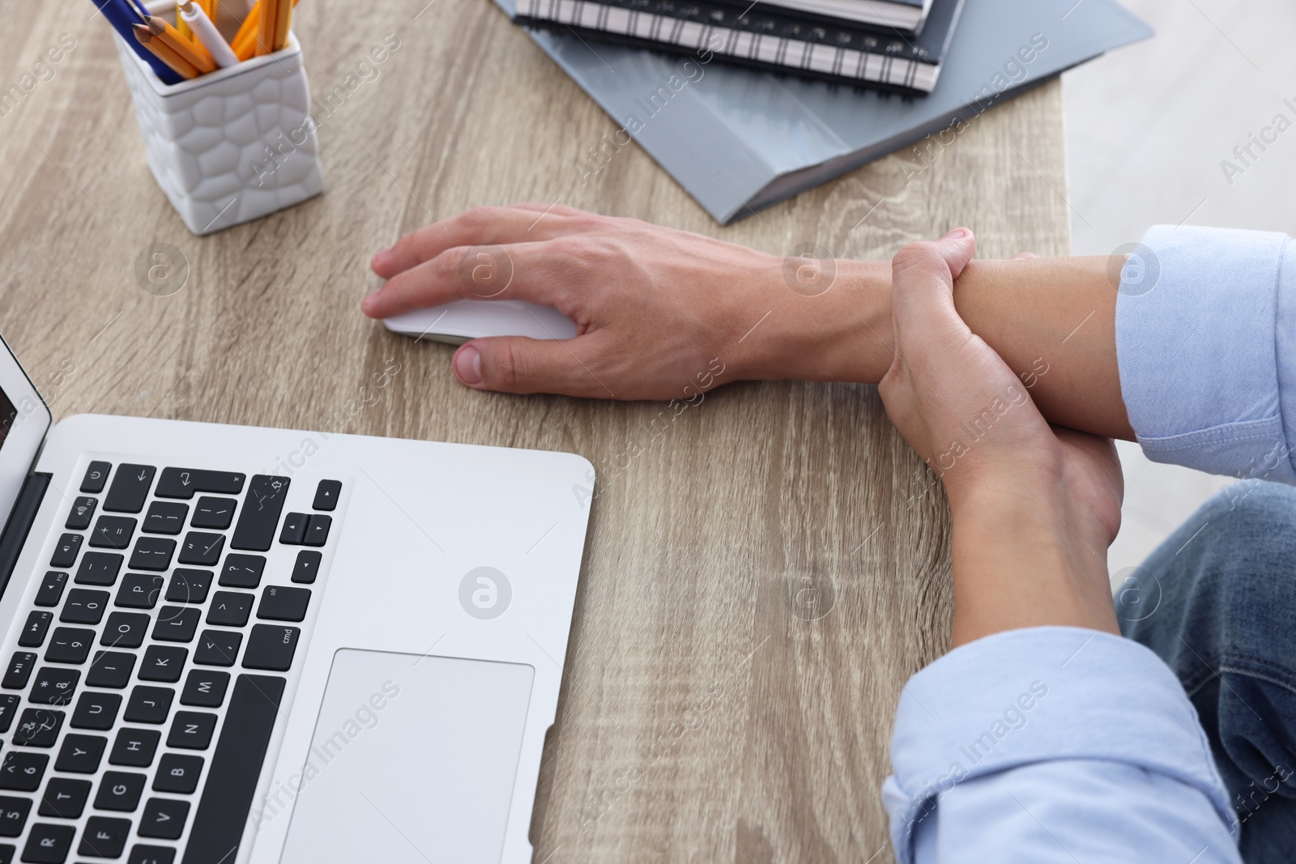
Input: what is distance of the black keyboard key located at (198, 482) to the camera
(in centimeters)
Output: 54.7
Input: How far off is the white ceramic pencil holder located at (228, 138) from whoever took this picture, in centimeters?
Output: 61.2
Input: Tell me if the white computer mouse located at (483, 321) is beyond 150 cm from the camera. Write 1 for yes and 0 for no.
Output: 0
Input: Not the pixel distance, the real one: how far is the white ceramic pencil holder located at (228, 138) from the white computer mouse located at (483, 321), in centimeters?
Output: 13.1
